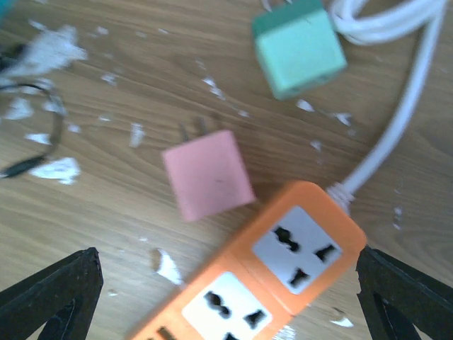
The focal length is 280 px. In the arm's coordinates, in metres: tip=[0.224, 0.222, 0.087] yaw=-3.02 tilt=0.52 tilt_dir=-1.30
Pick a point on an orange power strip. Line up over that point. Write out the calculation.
Orange power strip: at (288, 255)
Where the gripper would land: (237, 239)
Gap right in the image: about 0.026 m
Gap up in the image: about -0.007 m
Image right, in the arm's axes = (cos(yaw), sin(yaw)) = (cos(-3.02), sin(-3.02)) = (-0.993, -0.121)
Image up, in the arm's axes = (-sin(yaw), cos(yaw)) = (0.121, -0.993)
Move = gap right * image right + gap up * image up = 0.026 * (-0.993, -0.121) + (-0.007) * (0.121, -0.993) = (-0.027, 0.004) m
Goal = tip + move = (0.224, 0.222) + (-0.027, 0.004) = (0.197, 0.226) m
Length of the move = sqrt((-0.027)^2 + 0.004^2) = 0.027 m
Lined up to begin with (within 0.02 m)? 0.027 >= 0.02, so no
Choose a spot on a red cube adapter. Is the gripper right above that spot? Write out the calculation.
Red cube adapter: at (207, 173)
Where the gripper would land: (237, 239)
Gap right in the image: about -0.016 m
Gap up in the image: about 0.035 m
Image right, in the arm's axes = (cos(yaw), sin(yaw)) = (cos(-3.02), sin(-3.02)) = (-0.993, -0.121)
Image up, in the arm's axes = (-sin(yaw), cos(yaw)) = (0.121, -0.993)
Move = gap right * image right + gap up * image up = -0.016 * (-0.993, -0.121) + 0.035 * (0.121, -0.993) = (0.020, -0.033) m
Goal = tip + move = (0.224, 0.222) + (0.020, -0.033) = (0.244, 0.189) m
Length of the move = sqrt(0.020^2 + (-0.033)^2) = 0.039 m
Lined up (within 0.02 m)? 0.039 >= 0.02, so no
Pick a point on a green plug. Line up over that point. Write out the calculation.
Green plug: at (298, 47)
Where the gripper would land: (237, 239)
Gap right in the image: about 0.035 m
Gap up in the image: about 0.103 m
Image right, in the arm's axes = (cos(yaw), sin(yaw)) = (cos(-3.02), sin(-3.02)) = (-0.993, -0.121)
Image up, in the arm's axes = (-sin(yaw), cos(yaw)) = (0.121, -0.993)
Move = gap right * image right + gap up * image up = 0.035 * (-0.993, -0.121) + 0.103 * (0.121, -0.993) = (-0.022, -0.107) m
Goal = tip + move = (0.224, 0.222) + (-0.022, -0.107) = (0.202, 0.115) m
Length of the move = sqrt((-0.022)^2 + (-0.107)^2) = 0.109 m
Lined up to begin with (within 0.02 m)? 0.109 >= 0.02, so no
